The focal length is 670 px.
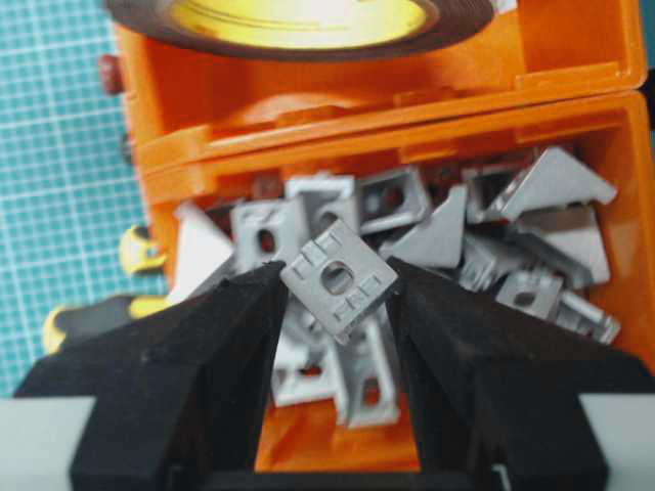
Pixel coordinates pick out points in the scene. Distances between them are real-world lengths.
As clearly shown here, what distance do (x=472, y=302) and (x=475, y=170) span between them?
0.126m

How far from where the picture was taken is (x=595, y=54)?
221mm

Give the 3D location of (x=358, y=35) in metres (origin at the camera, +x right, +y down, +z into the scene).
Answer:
(0.013, -0.079, 0.238)

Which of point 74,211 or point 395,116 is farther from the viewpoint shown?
point 74,211

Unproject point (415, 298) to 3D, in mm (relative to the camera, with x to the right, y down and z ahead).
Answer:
(16, 8, 120)

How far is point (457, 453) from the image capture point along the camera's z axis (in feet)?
0.367

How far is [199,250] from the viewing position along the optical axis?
22.4 centimetres

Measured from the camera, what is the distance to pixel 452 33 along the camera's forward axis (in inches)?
9.06

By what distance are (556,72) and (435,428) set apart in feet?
0.433

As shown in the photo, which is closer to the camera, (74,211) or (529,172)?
(529,172)

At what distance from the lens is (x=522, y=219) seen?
0.231m

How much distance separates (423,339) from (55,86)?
1.364 feet

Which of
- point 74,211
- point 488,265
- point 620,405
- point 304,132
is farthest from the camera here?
point 74,211

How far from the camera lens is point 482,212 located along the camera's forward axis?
0.762 ft

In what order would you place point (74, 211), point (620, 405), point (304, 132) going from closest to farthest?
point (620, 405), point (304, 132), point (74, 211)

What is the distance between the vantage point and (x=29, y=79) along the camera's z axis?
1.486ft

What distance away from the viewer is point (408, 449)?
21.1cm

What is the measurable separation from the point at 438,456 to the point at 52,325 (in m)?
0.233

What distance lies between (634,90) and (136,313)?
0.220 m

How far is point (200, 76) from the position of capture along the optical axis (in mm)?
266

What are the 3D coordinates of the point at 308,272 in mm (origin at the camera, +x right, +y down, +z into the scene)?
(-3, 3, 136)

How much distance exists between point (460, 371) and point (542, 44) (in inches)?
8.00

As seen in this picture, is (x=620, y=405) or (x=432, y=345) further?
(x=432, y=345)
